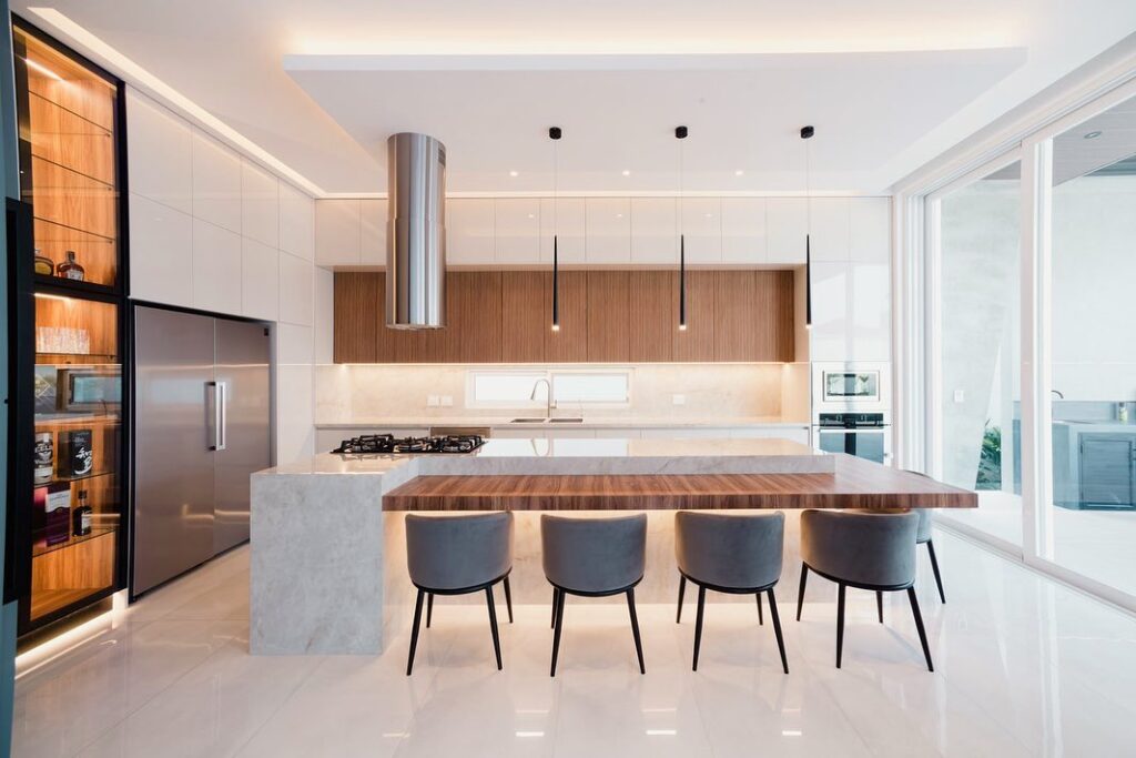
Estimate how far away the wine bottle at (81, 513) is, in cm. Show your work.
Edge pixels: (82, 489), (82, 536)
Actual span ≈ 25.7 cm
Span in pixels = 536 - 489 = 47 px
Focal length ≈ 500 px
Depth = focal length × actual span / span in pixels = 500 × 25.7 / 47 = 273.4 cm
